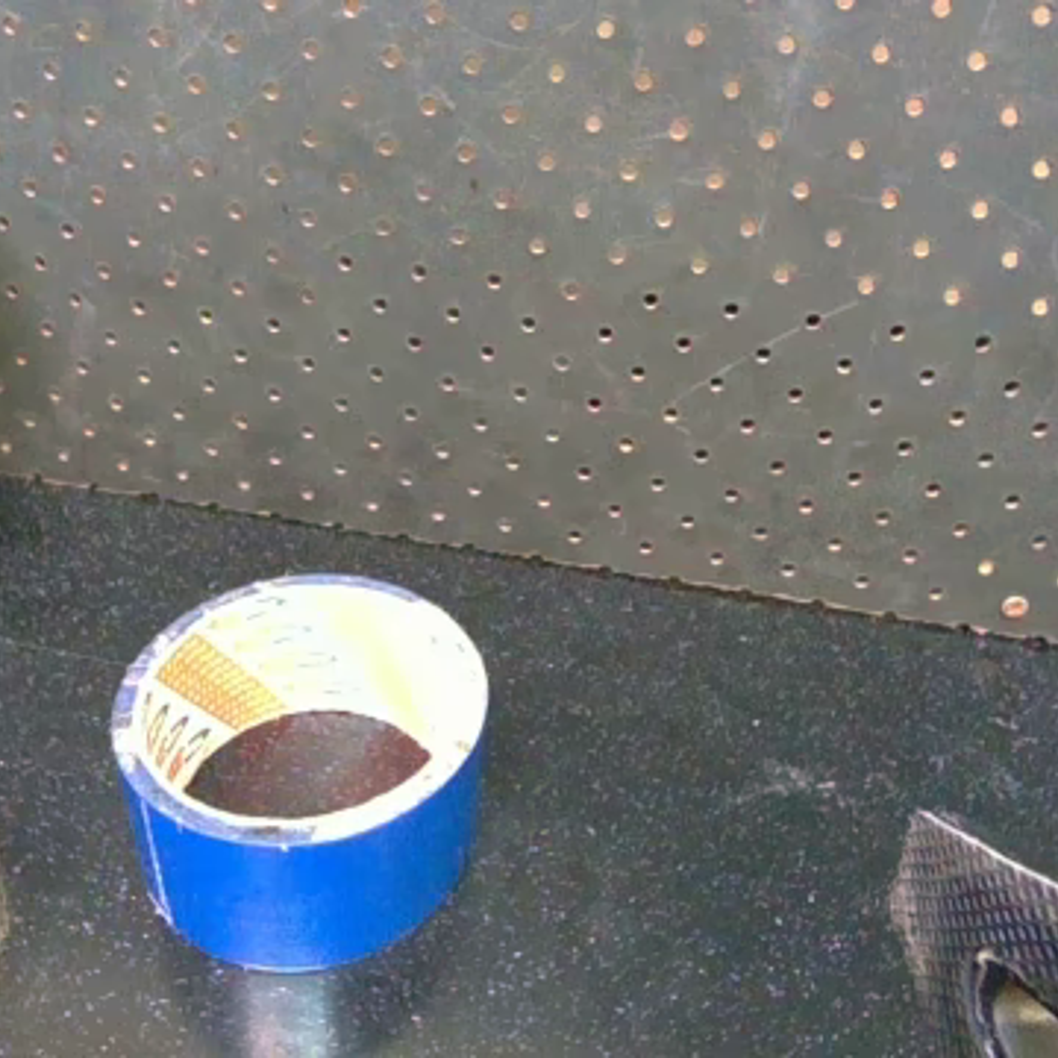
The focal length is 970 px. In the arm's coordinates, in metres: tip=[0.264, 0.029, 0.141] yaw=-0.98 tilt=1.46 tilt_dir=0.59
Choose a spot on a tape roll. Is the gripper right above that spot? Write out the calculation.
Tape roll: pixel (292, 891)
Spot straight below the gripper: below the image
Offset right in the image ≈ -0.031 m
Offset up in the image ≈ 0.062 m
Image right, in the arm's axes = (cos(yaw), sin(yaw)) = (cos(-0.98), sin(-0.98)) = (0.557, -0.830)
Image up, in the arm's axes = (-sin(yaw), cos(yaw)) = (0.830, 0.557)
Move = offset right × image right + offset up × image up = -0.031 × (0.557, -0.830) + 0.062 × (0.830, 0.557) = (0.034, 0.060) m
Target = tip + move = (0.264, 0.029) + (0.034, 0.060) = (0.298, 0.089) m
Length of the move = √(0.034² + 0.060²) = 0.069 m
Lined up (within 0.02 m)? 0.069 ≥ 0.02, so no
